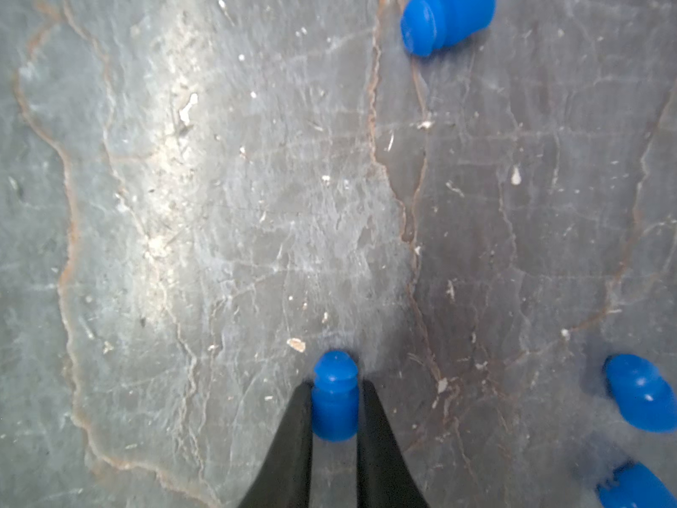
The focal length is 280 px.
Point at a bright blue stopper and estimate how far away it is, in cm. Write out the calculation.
Pixel: (435, 22)
Edge pixels: (400, 28), (485, 28)
Span in the image = 485 - 400 = 85 px
Actual span ~ 2.4 cm
Distance = focal length * actual span / span in the image = 280 * 2.4 / 85 = 7.9 cm
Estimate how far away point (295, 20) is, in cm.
8.1
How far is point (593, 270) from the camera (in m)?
0.10
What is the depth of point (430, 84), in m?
0.09
